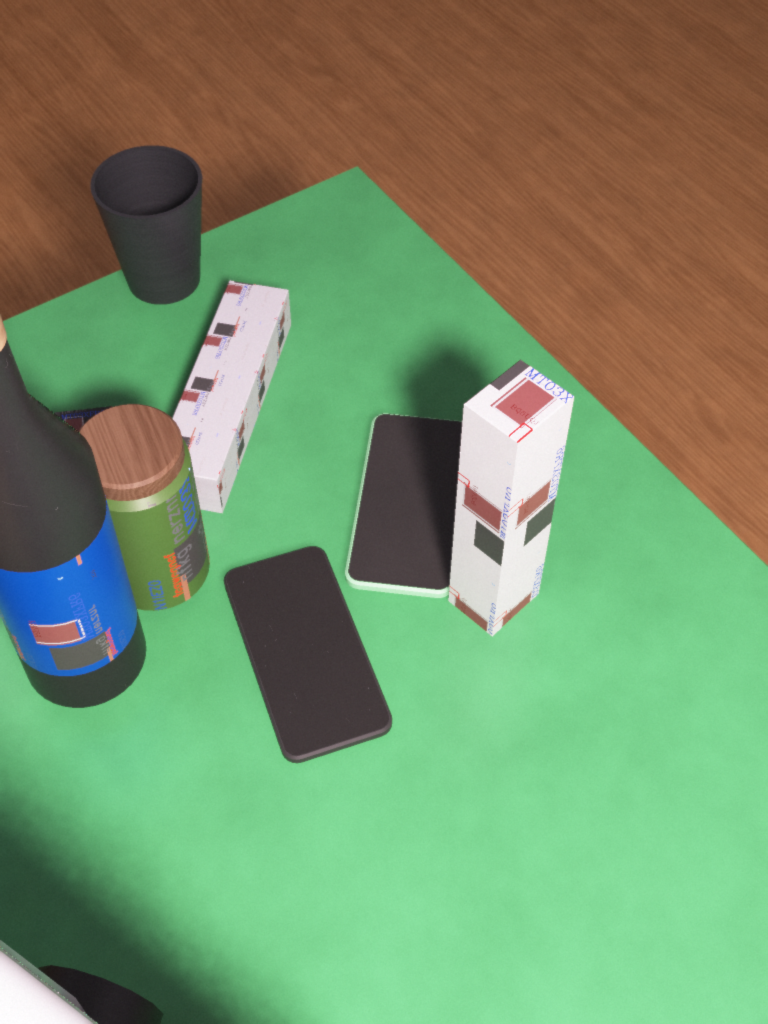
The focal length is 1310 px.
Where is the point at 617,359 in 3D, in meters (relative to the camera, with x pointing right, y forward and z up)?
(0.395, 2.220, 0.258)

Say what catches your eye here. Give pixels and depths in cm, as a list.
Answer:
- phone (306, 654): 81.8 cm
- jar (151, 502): 75.5 cm

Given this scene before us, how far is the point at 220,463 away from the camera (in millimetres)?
870

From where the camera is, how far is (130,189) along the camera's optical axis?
0.989m

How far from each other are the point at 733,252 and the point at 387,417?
162.6 cm

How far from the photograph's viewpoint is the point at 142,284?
39.04 inches

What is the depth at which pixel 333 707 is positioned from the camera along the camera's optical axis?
796 mm

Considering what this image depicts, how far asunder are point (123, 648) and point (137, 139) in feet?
6.500

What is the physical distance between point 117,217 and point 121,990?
1.820 feet

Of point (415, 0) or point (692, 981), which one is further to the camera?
point (415, 0)

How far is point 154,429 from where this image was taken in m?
0.764

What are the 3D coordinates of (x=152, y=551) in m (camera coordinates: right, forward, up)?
(-0.139, 0.788, -0.024)

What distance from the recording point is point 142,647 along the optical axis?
815 millimetres

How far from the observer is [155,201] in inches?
39.52

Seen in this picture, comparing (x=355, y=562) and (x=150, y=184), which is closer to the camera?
(x=355, y=562)

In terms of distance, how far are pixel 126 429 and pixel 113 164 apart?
0.968ft

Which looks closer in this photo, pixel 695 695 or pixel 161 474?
pixel 161 474

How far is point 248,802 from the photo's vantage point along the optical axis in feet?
2.521
